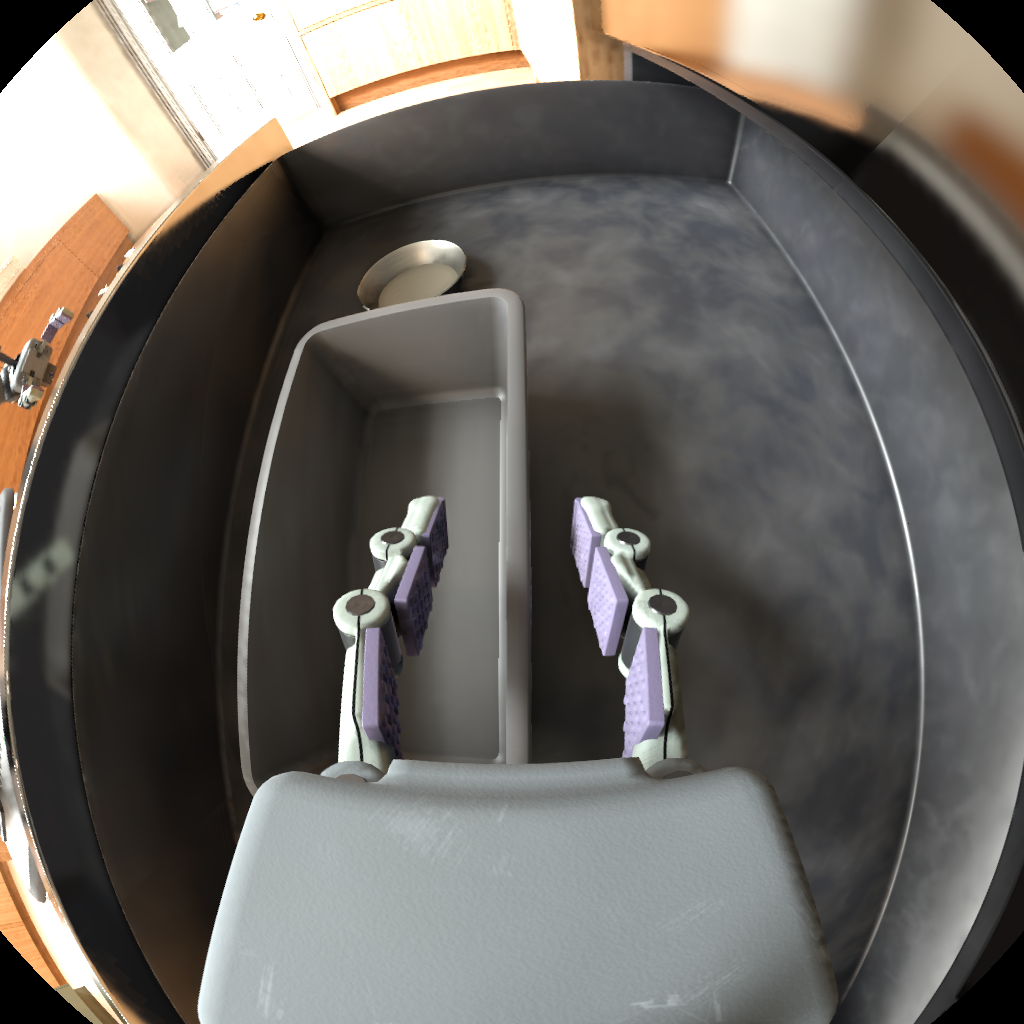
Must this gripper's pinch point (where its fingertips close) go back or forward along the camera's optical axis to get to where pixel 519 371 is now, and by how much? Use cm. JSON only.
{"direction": "forward", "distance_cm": 1.8}

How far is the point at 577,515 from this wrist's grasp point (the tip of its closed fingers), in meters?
0.027

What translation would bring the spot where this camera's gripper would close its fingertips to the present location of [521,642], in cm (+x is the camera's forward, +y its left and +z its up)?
(-1.3, -0.4, -3.1)

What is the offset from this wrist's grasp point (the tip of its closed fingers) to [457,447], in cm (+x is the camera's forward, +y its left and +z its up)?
(8.9, 3.1, 5.0)

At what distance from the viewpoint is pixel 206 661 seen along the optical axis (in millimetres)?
203

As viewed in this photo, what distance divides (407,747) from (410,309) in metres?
0.228

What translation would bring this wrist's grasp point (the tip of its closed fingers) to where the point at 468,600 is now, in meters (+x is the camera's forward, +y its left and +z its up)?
(0.062, 0.022, -0.034)

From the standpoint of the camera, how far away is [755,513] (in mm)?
193

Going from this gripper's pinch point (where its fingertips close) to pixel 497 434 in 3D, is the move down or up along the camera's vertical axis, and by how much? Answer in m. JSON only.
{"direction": "up", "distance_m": 0.057}

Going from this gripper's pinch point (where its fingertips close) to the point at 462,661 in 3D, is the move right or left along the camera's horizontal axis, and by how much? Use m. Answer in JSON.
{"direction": "left", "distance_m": 0.025}

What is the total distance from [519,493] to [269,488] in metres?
0.119

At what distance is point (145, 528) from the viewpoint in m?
0.168

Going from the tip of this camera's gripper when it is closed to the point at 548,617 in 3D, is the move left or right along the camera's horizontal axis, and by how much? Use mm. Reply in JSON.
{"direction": "right", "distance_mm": 19}

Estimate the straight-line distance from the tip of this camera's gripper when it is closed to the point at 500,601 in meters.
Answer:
0.068

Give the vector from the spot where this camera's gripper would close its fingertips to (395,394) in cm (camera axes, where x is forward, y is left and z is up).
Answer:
(10.0, 7.4, 8.7)

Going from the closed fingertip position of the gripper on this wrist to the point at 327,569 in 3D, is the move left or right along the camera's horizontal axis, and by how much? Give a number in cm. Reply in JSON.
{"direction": "left", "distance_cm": 9.9}

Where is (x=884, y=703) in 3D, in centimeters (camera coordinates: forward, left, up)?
(14.4, -22.4, -11.5)

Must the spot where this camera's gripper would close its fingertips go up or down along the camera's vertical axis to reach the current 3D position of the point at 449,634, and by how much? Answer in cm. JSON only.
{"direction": "down", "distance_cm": 5.1}

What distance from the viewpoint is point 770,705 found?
16.2 cm

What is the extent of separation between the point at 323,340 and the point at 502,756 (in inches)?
9.55
